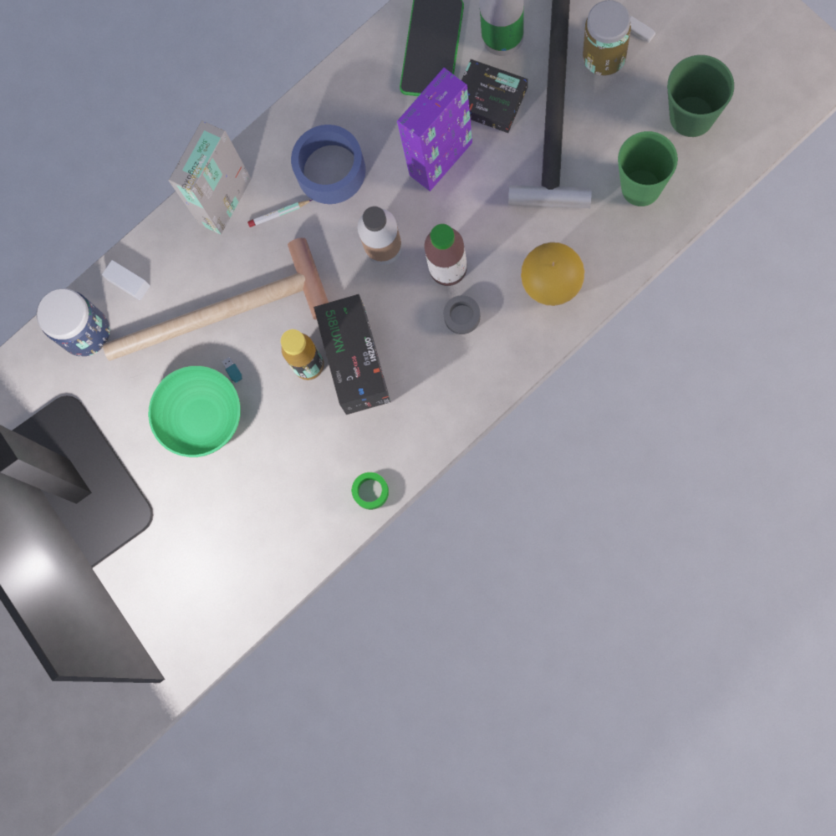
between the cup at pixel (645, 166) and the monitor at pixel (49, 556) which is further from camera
The cup
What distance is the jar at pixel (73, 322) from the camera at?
Approx. 1.77 m
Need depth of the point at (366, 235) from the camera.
Approx. 1.77 m
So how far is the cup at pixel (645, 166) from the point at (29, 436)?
Approx. 0.90 m
